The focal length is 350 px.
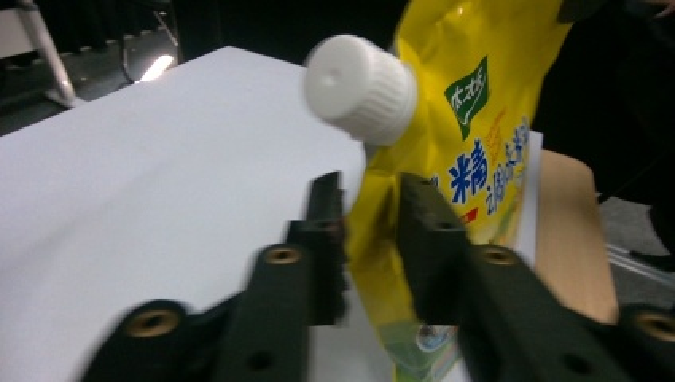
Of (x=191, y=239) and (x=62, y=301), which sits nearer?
(x=62, y=301)

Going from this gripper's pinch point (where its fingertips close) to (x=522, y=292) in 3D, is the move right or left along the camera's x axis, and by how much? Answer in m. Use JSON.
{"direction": "right", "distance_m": 0.023}

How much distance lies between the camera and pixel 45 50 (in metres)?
1.367

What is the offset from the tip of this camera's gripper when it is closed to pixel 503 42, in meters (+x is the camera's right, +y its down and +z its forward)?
(0.047, -0.058, 0.006)

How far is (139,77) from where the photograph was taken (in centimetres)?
177.5

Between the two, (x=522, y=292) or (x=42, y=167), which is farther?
(x=42, y=167)

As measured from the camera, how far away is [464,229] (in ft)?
0.251

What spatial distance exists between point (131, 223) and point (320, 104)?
0.245 meters

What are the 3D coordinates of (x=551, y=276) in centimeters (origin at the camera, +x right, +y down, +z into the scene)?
(18.7, 7.4, 29.6)

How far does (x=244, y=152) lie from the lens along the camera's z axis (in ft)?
1.166

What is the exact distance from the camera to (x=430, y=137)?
0.106m

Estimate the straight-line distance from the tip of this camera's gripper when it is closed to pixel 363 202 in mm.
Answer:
7

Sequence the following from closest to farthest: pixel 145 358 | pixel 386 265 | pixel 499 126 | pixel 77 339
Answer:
pixel 145 358, pixel 386 265, pixel 499 126, pixel 77 339

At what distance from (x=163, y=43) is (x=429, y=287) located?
2.464m

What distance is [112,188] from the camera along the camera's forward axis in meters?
0.297

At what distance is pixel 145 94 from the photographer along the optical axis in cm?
42.3

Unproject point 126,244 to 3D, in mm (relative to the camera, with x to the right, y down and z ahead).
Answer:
(-156, 40, 255)

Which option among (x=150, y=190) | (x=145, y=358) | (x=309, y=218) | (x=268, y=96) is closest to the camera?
(x=145, y=358)

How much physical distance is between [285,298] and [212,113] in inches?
15.27

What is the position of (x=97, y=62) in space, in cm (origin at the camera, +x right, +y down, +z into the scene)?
(-130.9, -70.3, 188.0)

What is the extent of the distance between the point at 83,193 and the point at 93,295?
0.360 feet

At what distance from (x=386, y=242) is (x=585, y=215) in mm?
353

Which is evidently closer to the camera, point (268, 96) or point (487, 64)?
point (487, 64)

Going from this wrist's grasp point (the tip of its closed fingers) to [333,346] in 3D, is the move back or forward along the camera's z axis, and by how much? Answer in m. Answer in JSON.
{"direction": "forward", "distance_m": 0.101}

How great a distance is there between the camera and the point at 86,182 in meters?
0.300

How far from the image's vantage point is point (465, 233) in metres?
0.077

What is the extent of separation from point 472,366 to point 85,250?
0.274 metres
